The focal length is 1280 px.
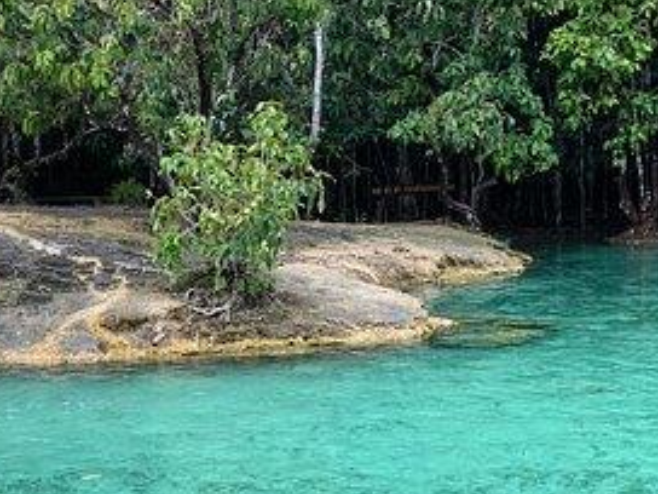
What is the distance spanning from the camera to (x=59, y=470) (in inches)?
372

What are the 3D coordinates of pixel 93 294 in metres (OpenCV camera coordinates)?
(-2.92, 0.58, 15.65)

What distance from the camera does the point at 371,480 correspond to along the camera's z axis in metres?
9.17

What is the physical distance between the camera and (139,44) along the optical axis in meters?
18.3

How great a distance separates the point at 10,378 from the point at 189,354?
2.21m

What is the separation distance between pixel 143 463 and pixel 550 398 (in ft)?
13.8

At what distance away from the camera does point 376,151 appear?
106 feet

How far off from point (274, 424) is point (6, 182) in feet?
60.6

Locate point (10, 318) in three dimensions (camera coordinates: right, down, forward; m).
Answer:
(-3.79, 0.84, 14.91)

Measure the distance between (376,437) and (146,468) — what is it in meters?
2.03

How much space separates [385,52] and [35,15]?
34.6 ft

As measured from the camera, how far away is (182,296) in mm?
15560

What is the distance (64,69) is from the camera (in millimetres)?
17748

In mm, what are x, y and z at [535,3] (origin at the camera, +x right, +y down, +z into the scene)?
(4005, -4779, 26629)

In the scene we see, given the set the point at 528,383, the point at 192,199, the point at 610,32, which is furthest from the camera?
the point at 610,32

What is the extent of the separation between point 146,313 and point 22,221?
5.05 meters

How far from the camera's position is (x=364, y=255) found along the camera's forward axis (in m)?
20.9

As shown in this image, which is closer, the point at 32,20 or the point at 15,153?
the point at 32,20

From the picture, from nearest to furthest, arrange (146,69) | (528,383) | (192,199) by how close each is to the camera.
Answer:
(528,383) → (192,199) → (146,69)

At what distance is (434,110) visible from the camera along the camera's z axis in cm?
2523

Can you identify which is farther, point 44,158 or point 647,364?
point 44,158

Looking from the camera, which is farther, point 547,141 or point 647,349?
point 547,141

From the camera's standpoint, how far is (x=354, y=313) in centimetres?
1585
